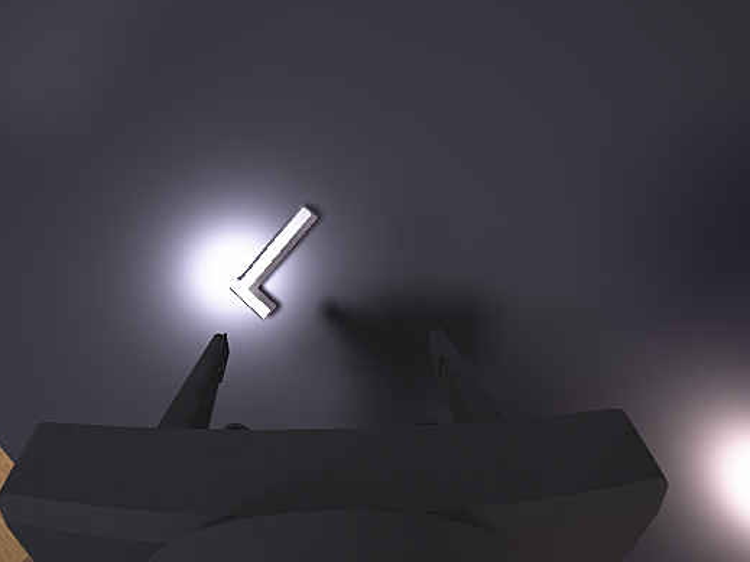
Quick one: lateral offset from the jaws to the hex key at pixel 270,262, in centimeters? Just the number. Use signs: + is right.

-2.0

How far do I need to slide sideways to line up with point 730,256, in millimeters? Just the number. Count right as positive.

163

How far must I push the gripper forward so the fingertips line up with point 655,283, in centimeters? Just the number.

2.5

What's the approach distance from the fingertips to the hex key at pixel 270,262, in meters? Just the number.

0.046

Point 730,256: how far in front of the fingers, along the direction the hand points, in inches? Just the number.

0.9

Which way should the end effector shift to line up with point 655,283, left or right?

right

